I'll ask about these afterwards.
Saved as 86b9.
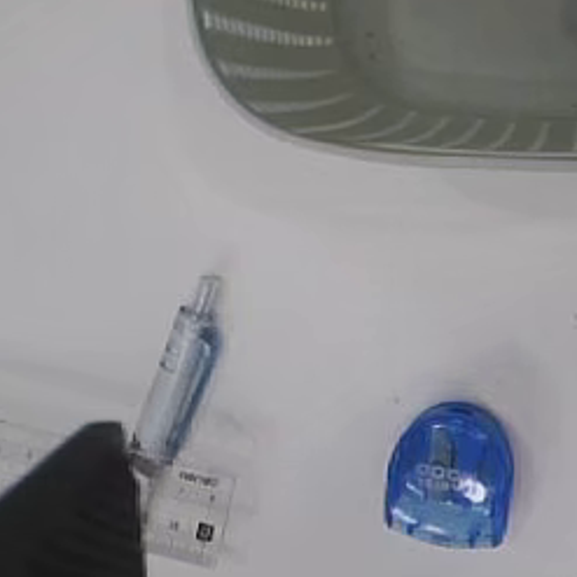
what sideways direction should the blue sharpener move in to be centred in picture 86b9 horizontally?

Left.

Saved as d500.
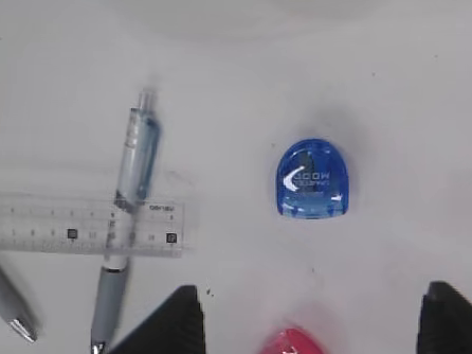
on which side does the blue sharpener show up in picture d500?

Right.

